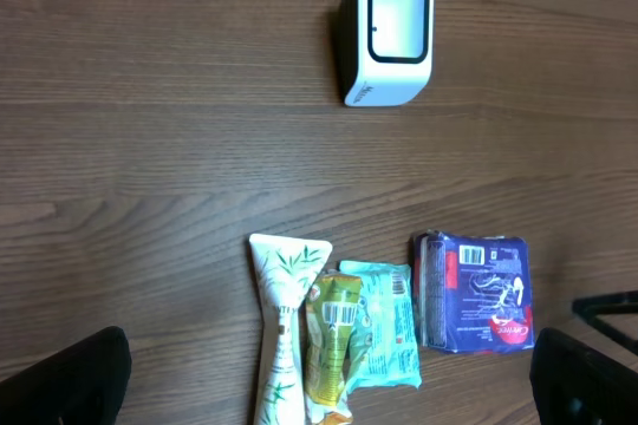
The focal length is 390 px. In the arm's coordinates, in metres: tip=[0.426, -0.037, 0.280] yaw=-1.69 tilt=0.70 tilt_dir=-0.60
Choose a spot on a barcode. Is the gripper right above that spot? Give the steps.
Barcode: pixel (339, 312)
Where the gripper would land: (211, 293)
Error right in the picture: about 0.105 m
Error up in the picture: about -0.015 m
Picture right, in the arm's axes = (cos(yaw), sin(yaw)) = (cos(-1.69), sin(-1.69)) = (-0.119, -0.993)
Picture up, in the arm's axes = (-sin(yaw), cos(yaw)) = (0.993, -0.119)
Move = error right * picture right + error up * picture up = 0.105 * (-0.119, -0.993) + (-0.015) * (0.993, -0.119) = (-0.027, -0.102) m
New position = tip + move = (0.426, -0.037) + (-0.027, -0.102) = (0.399, -0.139) m
Distance to move = sqrt((-0.027)^2 + (-0.102)^2) = 0.106 m
Lined up (within 0.02 m)? 0.106 >= 0.02, so no
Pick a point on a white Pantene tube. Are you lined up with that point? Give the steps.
White Pantene tube: pixel (290, 259)
Where the gripper would land: (211, 293)
Error right in the picture: about 0.069 m
Error up in the picture: about 0.033 m
Picture right, in the arm's axes = (cos(yaw), sin(yaw)) = (cos(-1.69), sin(-1.69)) = (-0.119, -0.993)
Picture up, in the arm's axes = (-sin(yaw), cos(yaw)) = (0.993, -0.119)
Move = error right * picture right + error up * picture up = 0.069 * (-0.119, -0.993) + 0.033 * (0.993, -0.119) = (0.025, -0.072) m
New position = tip + move = (0.426, -0.037) + (0.025, -0.072) = (0.451, -0.109) m
Distance to move = sqrt(0.025^2 + (-0.072)^2) = 0.076 m
Lined up (within 0.02 m)? 0.076 >= 0.02, so no
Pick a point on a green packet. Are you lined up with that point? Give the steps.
Green packet: pixel (384, 354)
Where the gripper would land: (211, 293)
Error right in the picture: about 0.160 m
Error up in the picture: about -0.057 m
Picture right, in the arm's axes = (cos(yaw), sin(yaw)) = (cos(-1.69), sin(-1.69)) = (-0.119, -0.993)
Picture up, in the arm's axes = (-sin(yaw), cos(yaw)) = (0.993, -0.119)
Move = error right * picture right + error up * picture up = 0.160 * (-0.119, -0.993) + (-0.057) * (0.993, -0.119) = (-0.076, -0.152) m
New position = tip + move = (0.426, -0.037) + (-0.076, -0.152) = (0.350, -0.189) m
Distance to move = sqrt((-0.076)^2 + (-0.152)^2) = 0.170 m
Lined up (within 0.02 m)? 0.170 >= 0.02, so no
